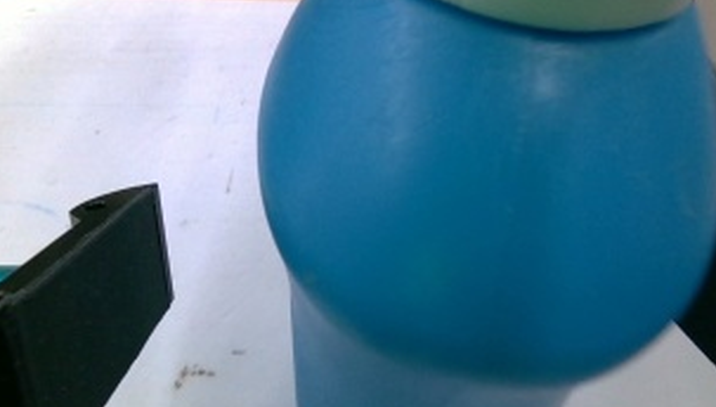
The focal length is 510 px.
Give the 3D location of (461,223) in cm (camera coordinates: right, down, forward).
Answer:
(1.3, 0.2, 6.3)

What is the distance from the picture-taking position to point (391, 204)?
0.064 metres

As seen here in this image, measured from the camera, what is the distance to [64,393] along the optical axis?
0.221 ft

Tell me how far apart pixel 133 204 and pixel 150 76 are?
0.820ft

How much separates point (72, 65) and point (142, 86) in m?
0.050

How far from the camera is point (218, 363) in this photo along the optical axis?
0.653 ft

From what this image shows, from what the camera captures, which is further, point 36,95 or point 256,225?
point 36,95

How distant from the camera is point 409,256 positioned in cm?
6.4

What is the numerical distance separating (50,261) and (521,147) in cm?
6.3

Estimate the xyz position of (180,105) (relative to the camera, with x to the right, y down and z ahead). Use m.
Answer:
(-0.101, -0.056, 0.294)

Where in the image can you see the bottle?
(490, 204)

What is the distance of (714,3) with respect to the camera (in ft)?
7.833

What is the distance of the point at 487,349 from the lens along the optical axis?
65 millimetres

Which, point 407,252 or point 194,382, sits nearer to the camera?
point 407,252

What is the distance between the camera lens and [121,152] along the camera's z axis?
267mm

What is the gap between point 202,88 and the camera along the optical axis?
30.4 cm

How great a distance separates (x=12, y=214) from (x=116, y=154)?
0.176 feet

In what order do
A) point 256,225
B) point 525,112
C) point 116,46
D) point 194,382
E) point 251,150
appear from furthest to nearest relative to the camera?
point 116,46, point 251,150, point 256,225, point 194,382, point 525,112
